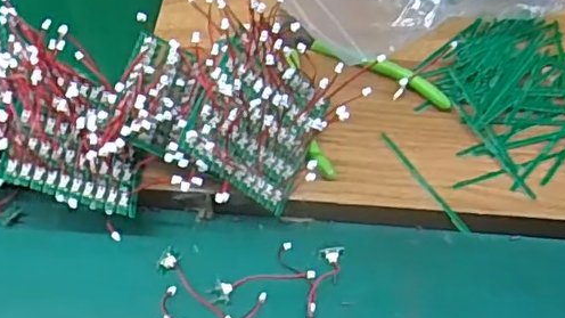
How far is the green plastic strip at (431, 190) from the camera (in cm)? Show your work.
Edges: (383, 133), (466, 232)
Actual span ≈ 8.4 cm
Span in pixels = √((466 - 383)² + (232 - 133)²) = 129 px
Focal length ≈ 660 px
Distance = focal length × actual span / span in pixels = 660 × 8.4 / 129 = 43.0 cm
